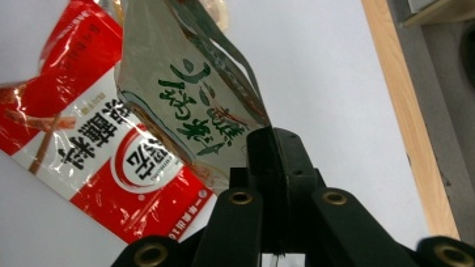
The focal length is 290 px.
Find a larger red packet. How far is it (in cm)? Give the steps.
Position in the image: (55, 118)
Endpoints: (41, 71), (191, 221)
Size in pixels = √((191 - 41)² + (221 - 71)²) = 212 px
Real size ≈ 19.0 cm
Depth = focal length · real size / size in pixels = 290 · 19.0 / 212 = 26.0 cm
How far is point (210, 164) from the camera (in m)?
0.16
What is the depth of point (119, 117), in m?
0.28
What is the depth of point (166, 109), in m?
0.14
